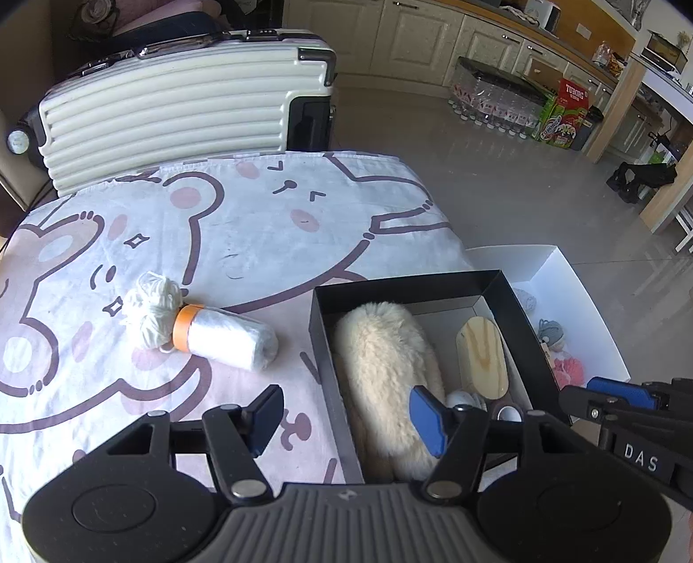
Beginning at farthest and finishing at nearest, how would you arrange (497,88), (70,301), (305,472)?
(497,88)
(70,301)
(305,472)

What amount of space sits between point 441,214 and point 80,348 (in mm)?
502

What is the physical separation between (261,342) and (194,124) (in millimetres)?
361

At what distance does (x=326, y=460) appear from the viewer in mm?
246

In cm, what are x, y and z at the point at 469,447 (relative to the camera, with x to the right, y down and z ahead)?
(3.1, 4.1, 7.1)

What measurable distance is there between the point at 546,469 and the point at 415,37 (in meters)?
1.462

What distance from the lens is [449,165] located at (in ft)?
3.021

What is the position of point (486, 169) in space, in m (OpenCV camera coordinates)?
(0.444, -0.368, 0.959)

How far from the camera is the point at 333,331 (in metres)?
0.268

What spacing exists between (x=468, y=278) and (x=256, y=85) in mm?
382

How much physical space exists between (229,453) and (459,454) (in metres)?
0.056

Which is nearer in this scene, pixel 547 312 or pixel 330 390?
pixel 330 390

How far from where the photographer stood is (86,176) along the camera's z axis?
1.307ft

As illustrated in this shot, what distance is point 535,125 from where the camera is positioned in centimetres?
120.4

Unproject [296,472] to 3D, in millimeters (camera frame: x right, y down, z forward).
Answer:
(-42, 155, 236)

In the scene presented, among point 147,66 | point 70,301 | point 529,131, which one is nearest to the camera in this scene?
point 70,301

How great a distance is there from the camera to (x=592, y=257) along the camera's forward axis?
2.613ft

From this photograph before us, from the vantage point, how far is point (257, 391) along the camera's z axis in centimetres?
27.3

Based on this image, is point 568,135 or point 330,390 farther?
point 568,135

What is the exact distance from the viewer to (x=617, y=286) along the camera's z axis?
0.746 m

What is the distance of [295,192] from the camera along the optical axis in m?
0.448

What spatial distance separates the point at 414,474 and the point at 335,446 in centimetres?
7.6

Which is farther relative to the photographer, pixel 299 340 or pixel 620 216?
pixel 620 216
